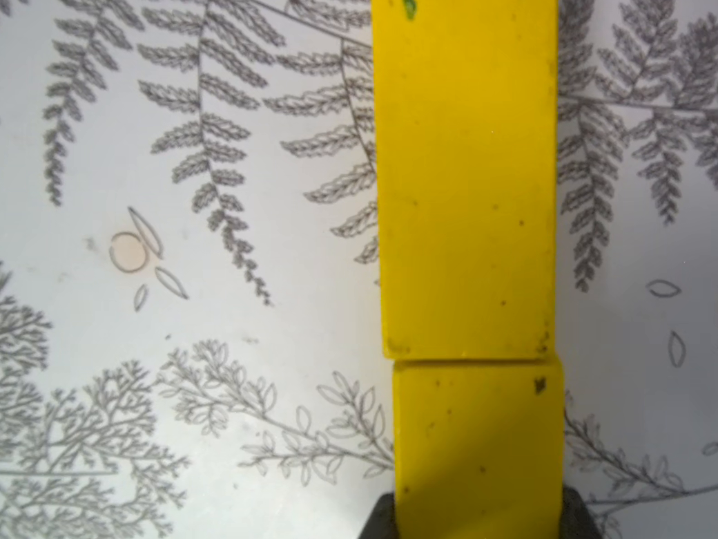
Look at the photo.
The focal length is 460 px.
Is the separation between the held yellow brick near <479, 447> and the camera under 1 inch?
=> Nope.
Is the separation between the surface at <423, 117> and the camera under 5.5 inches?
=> Yep.
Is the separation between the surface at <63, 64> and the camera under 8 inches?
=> Yep.
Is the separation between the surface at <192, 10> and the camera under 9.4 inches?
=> Yep.
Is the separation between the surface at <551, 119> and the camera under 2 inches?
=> Nope.
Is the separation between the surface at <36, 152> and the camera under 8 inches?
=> Yep.
